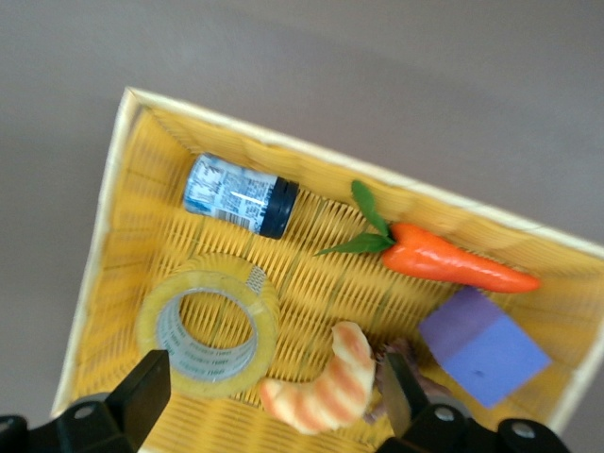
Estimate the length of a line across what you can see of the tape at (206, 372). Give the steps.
Real size ≈ 11.0 cm
Edge pixels: (171, 276), (259, 377)
Size in pixels = √((259 − 171)² + (377 − 276)²) = 134 px
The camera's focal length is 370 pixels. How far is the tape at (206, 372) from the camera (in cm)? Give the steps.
Depth = focal length × real size ÷ size in pixels = 370 × 11.0 ÷ 134 = 30.4 cm
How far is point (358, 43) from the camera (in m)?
0.297
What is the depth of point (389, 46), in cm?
29.7
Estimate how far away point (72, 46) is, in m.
0.303
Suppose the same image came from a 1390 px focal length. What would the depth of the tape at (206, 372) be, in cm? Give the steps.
Depth = focal length × real size ÷ size in pixels = 1390 × 11.0 ÷ 134 = 114.1 cm
